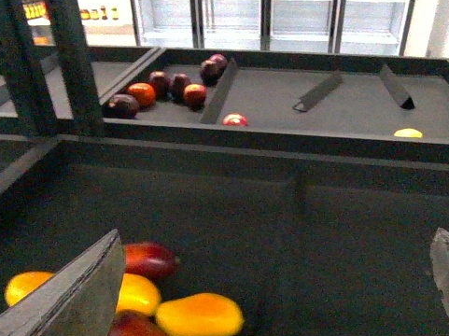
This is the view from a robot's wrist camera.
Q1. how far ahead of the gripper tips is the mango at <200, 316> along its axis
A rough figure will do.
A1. 24 centimetres.

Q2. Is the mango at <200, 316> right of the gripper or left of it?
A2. Left.

